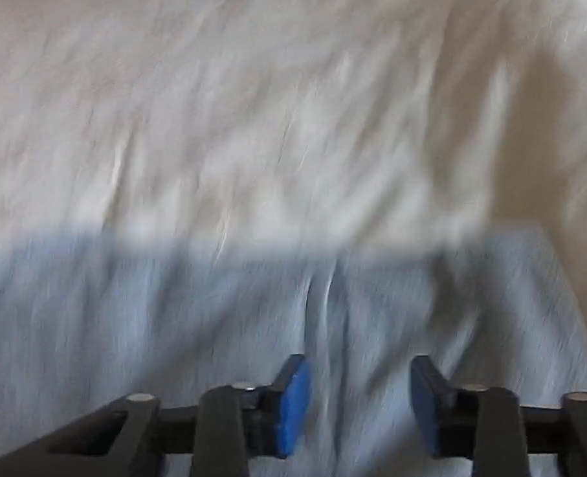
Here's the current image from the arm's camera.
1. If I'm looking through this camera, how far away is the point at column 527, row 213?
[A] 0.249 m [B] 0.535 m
[A]
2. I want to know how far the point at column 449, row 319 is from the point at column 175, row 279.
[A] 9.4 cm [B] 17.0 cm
[B]
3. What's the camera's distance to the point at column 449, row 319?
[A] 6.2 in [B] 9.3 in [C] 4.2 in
[B]
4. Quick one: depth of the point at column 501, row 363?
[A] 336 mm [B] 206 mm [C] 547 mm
[B]
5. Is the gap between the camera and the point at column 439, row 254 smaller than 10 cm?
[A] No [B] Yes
[A]
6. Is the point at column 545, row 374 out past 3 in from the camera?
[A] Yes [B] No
[A]
